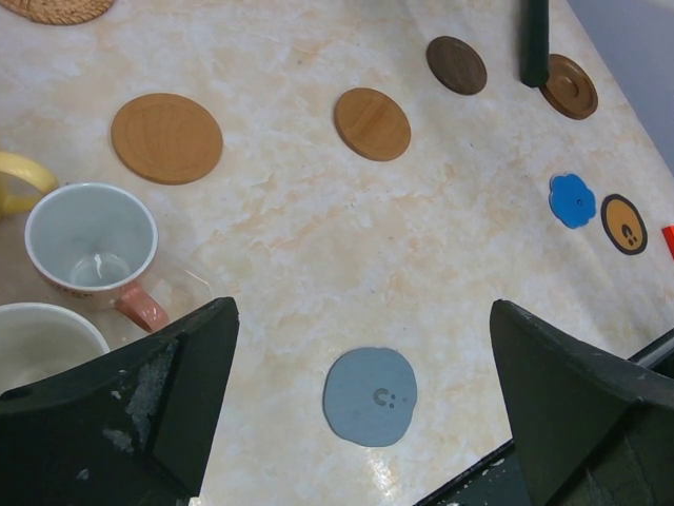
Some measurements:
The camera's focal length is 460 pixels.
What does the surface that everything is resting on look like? A cream, marble-patterned tabletop
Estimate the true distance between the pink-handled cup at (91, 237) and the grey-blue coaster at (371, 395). about 249 mm
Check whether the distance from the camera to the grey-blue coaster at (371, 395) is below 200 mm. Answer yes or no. no
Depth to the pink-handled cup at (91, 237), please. about 329 mm
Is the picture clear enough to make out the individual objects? Yes, the objects are reasonably sharp and evenly lit.
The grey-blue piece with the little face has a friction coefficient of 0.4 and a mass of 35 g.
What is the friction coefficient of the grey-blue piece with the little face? 0.4
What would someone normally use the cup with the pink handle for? Drinking beverages
